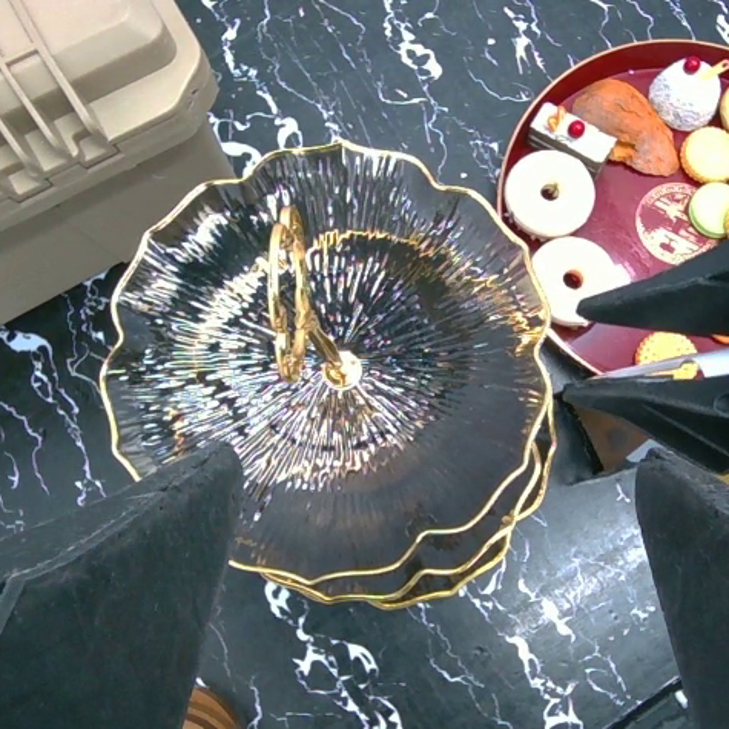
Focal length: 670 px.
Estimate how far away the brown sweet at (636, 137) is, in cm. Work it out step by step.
Real size ≈ 9.5 cm
Endpoints: (592, 85), (668, 176)
Size in the image = sqrt((668 - 592)^2 + (176 - 85)^2) = 119 px
Depth = focal length * real size / size in the image = 670 * 9.5 / 119 = 53.5 cm
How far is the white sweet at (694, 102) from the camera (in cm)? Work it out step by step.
Real size ≈ 5.5 cm
Endpoints: (666, 70), (710, 121)
Size in the image = sqrt((710 - 666)^2 + (121 - 70)^2) = 67 px
Depth = focal length * real size / size in the image = 670 * 5.5 / 67 = 55.0 cm
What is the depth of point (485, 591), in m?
0.489
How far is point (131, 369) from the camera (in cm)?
24.7
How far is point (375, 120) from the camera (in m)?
0.549
